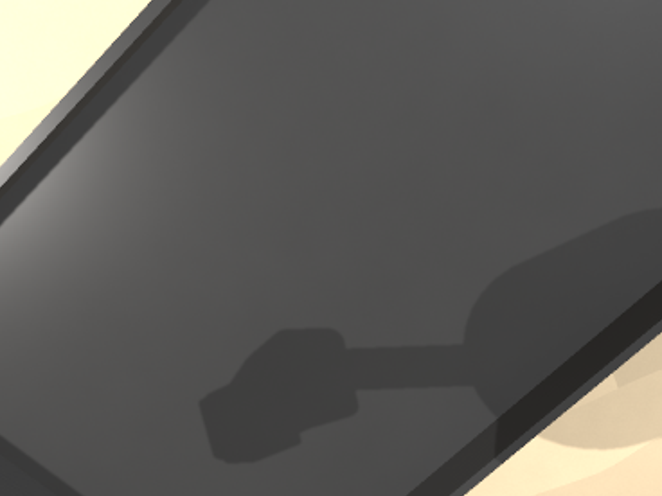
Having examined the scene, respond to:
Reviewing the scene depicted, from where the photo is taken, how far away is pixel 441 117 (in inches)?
6.82

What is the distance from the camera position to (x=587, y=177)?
0.594ft

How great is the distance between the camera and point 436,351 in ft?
0.640

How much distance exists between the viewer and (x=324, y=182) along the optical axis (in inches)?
6.95

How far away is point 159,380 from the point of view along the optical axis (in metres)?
0.192

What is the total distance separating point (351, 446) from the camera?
0.667 ft

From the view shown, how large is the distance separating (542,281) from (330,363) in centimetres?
6.7

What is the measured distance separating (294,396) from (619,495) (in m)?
0.116

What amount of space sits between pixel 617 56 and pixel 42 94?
152 millimetres

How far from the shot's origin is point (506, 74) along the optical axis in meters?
0.171

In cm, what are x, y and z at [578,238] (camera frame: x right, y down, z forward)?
(7.1, -0.3, 18.7)

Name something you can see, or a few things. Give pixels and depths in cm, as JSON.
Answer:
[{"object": "tray", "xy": [366, 214], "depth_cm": 18.0}]

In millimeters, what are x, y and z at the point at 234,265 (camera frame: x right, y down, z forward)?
(-27, 5, 182)

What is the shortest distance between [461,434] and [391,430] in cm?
2.2

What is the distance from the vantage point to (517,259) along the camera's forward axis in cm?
18.7
